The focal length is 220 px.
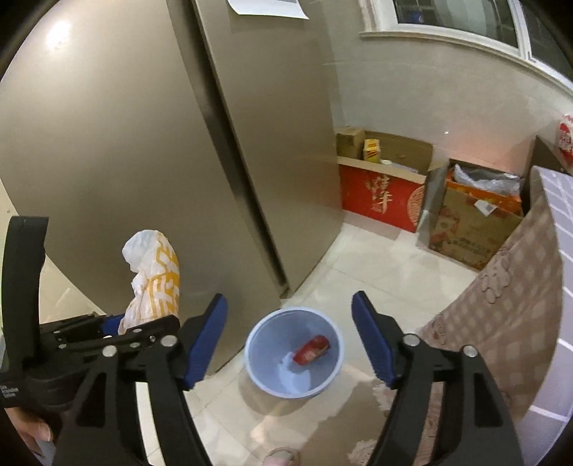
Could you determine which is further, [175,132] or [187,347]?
[175,132]

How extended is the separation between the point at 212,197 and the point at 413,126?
0.958 metres

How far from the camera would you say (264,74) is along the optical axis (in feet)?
1.384

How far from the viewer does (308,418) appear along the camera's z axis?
0.545m

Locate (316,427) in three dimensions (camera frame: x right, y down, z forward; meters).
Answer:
(0.091, 0.610, 0.515)

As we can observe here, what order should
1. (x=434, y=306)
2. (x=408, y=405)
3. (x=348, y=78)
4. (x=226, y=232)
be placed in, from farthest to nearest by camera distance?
1. (x=348, y=78)
2. (x=434, y=306)
3. (x=226, y=232)
4. (x=408, y=405)

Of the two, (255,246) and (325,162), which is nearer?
(255,246)

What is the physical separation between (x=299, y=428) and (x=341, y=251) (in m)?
0.780

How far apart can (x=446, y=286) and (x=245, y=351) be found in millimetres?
824

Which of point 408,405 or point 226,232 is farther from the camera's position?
point 226,232

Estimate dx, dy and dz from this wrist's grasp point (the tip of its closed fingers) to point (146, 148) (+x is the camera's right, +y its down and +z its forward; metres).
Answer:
(-0.249, -0.194, 0.174)

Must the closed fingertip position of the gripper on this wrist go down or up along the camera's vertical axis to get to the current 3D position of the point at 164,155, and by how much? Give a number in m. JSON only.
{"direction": "up", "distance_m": 0.189}

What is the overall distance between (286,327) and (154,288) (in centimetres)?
52.8

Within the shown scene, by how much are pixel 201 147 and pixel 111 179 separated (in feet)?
0.616

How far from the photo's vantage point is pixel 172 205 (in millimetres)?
388

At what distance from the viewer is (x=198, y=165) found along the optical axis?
1.316ft

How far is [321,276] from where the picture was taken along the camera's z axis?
3.101ft

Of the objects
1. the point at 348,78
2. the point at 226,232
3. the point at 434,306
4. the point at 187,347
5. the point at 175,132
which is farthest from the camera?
the point at 348,78

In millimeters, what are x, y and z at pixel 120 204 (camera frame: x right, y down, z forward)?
(-296, -60, 301)

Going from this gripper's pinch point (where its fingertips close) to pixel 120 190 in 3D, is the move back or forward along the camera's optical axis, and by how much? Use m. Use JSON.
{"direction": "forward", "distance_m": 0.163}

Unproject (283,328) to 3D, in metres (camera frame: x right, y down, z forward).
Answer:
(-0.017, 0.270, 0.628)

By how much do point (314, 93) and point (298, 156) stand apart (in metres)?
0.224

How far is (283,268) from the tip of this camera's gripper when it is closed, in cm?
63.7

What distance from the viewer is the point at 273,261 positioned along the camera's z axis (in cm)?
76.0

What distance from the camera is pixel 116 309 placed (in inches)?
13.73

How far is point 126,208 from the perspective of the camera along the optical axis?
0.315 m

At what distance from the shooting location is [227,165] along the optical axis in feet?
1.614
